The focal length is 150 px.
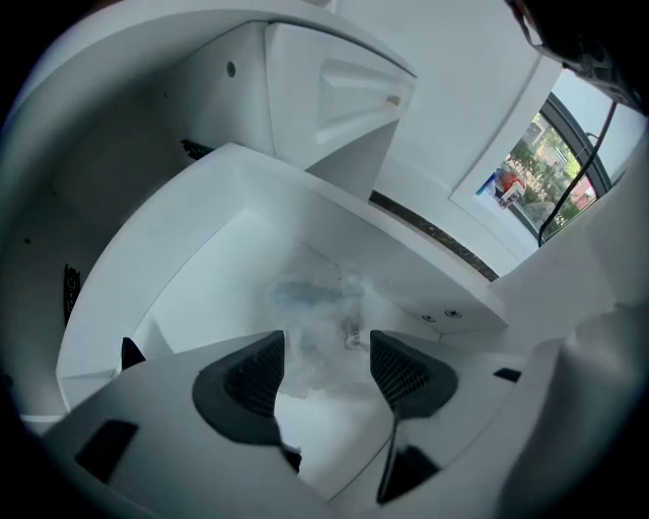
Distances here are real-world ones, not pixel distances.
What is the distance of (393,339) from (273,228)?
0.487 feet

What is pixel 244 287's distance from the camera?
5.11 inches

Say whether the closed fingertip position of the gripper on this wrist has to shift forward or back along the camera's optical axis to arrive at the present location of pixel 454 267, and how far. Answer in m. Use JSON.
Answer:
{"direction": "back", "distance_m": 0.022}

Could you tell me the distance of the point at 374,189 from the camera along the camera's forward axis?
88.5 centimetres

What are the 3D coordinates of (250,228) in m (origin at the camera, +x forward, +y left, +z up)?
(0.156, 0.083, 0.031)

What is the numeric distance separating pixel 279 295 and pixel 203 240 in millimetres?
104

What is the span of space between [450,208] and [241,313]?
1009 mm

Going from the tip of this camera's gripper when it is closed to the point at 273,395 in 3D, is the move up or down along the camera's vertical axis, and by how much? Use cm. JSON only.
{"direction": "down", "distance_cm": 2.6}

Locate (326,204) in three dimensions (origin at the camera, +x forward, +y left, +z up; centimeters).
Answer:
(10.6, 0.1, 3.8)

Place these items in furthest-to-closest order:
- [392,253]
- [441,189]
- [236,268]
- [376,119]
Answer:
1. [441,189]
2. [376,119]
3. [236,268]
4. [392,253]

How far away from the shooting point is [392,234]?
0.309 feet

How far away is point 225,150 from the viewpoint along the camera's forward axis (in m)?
0.115

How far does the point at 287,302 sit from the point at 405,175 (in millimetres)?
898

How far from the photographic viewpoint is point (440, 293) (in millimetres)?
100

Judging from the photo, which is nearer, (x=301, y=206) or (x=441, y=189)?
(x=301, y=206)

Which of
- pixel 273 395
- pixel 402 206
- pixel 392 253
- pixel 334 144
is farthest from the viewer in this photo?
pixel 402 206

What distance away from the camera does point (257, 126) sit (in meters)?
0.101

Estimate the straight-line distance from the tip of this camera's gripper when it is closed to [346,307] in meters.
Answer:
0.029

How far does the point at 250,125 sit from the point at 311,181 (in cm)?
8.2

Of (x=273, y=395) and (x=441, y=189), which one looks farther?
(x=441, y=189)

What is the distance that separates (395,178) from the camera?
30.34 inches

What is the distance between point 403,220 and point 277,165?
0.988m

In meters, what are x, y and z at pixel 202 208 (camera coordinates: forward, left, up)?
(0.119, 0.119, 0.046)

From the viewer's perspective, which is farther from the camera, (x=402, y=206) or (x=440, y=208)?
(x=402, y=206)

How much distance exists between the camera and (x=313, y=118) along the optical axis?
12.5cm

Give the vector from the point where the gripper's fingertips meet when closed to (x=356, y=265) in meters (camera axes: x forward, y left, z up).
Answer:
(0.026, -0.019, 0.046)

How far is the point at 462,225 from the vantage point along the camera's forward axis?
28.01 inches
